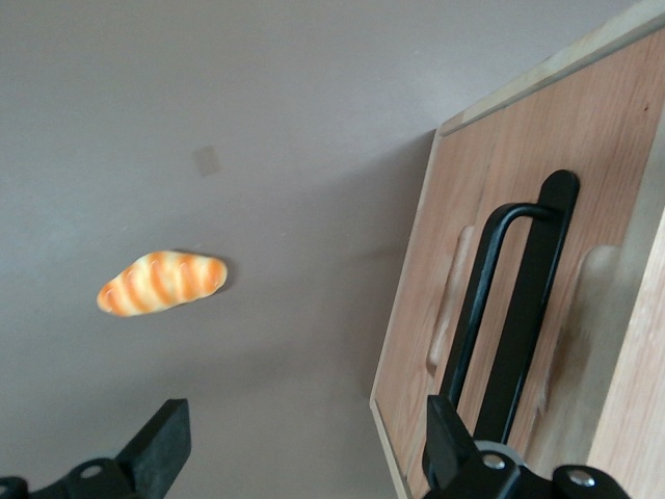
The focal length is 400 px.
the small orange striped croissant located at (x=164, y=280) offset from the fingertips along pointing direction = 25.3 centimeters
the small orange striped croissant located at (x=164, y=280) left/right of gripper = left
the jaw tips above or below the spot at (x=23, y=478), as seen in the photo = above
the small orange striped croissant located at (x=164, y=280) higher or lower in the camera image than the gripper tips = higher
